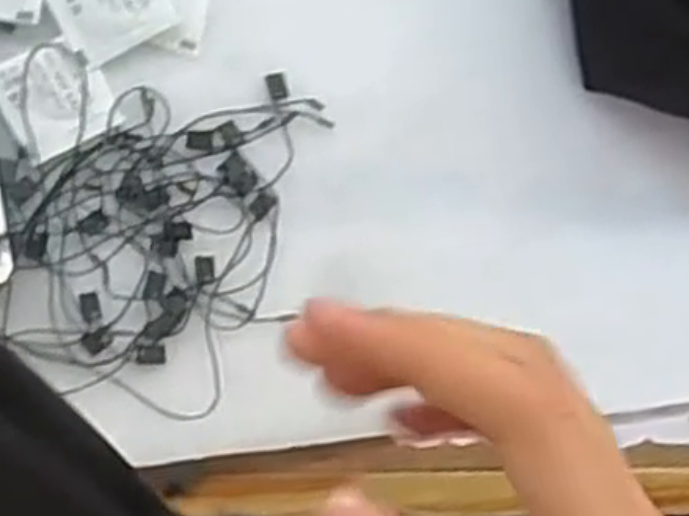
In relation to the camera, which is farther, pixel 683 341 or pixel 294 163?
pixel 683 341

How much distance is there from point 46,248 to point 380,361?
18.9cm

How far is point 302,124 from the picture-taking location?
416 mm

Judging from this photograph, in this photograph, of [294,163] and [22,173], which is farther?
[294,163]

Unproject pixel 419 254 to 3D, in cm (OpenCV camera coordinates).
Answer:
(2.7, -0.1, 42.8)

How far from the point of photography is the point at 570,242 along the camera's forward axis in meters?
0.45

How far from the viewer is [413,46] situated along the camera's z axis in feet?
1.45

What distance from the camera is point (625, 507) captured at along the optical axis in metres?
0.22

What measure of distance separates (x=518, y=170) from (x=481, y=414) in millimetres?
243

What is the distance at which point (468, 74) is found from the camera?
44.6 cm

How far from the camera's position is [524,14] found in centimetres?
45.9

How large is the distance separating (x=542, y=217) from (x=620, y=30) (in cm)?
7.7

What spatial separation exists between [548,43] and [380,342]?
0.893 ft

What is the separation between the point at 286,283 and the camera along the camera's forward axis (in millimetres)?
402

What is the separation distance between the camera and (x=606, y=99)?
0.46 m

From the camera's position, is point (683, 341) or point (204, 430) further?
point (683, 341)

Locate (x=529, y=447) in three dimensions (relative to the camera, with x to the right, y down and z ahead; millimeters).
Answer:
(33, 35, 212)

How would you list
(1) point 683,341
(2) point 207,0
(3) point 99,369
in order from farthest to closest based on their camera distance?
(1) point 683,341
(2) point 207,0
(3) point 99,369

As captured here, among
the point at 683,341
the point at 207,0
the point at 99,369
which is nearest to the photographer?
the point at 99,369

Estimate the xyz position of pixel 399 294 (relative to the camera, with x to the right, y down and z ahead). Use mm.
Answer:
(19, 13, 421)

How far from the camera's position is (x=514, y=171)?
446 millimetres

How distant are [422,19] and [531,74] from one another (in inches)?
1.89

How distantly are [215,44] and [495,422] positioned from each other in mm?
239
